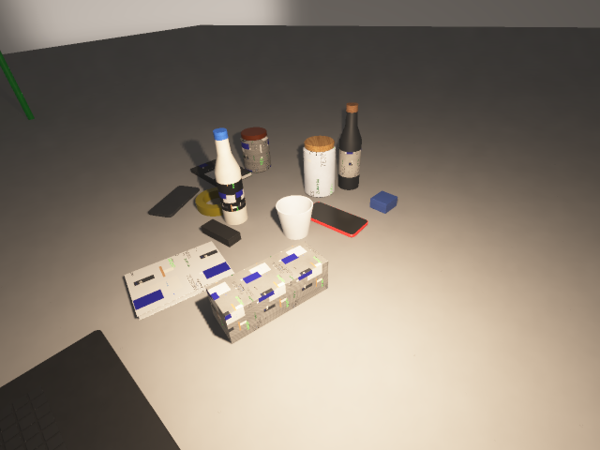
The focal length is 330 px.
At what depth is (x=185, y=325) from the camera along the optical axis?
583 millimetres

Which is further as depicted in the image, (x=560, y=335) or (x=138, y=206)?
(x=138, y=206)

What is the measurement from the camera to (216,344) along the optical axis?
54.9 cm

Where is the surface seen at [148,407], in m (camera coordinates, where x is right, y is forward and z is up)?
(-0.210, 0.458, -0.252)

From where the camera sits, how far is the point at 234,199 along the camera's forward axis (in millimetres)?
785

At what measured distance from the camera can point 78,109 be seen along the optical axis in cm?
174.6

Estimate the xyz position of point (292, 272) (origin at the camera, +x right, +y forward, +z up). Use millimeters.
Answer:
(-14, 579, -83)

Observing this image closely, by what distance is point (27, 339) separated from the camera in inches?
22.52

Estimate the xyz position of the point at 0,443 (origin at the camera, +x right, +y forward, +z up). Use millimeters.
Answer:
(-387, 427, -283)

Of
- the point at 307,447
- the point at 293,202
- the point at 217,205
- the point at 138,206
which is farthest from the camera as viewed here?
the point at 138,206

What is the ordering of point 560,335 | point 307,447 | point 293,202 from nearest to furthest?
point 307,447 < point 560,335 < point 293,202

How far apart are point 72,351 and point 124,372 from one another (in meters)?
0.109

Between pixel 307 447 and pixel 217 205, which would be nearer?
pixel 307 447

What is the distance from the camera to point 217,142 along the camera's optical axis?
71.8 cm

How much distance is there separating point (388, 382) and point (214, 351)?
27.6 cm

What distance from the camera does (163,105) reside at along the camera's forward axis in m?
1.738

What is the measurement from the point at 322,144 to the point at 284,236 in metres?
0.254

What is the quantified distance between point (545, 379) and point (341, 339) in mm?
296

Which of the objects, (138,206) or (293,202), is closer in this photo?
(293,202)

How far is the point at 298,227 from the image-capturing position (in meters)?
0.740

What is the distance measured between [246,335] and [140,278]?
0.267 metres

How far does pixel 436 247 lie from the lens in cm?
72.4

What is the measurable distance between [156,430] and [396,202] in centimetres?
69.0
